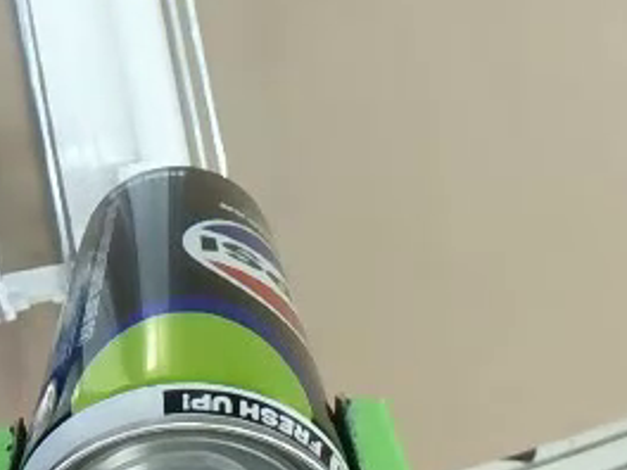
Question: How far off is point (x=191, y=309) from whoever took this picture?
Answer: roughly 140 millimetres

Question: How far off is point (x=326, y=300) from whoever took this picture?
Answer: roughly 458 millimetres

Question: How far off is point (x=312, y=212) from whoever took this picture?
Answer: roughly 452 millimetres

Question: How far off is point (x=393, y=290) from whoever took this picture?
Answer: roughly 469 millimetres

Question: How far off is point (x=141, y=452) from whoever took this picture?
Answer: roughly 113 millimetres

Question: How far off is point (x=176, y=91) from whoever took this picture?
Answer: roughly 422 millimetres

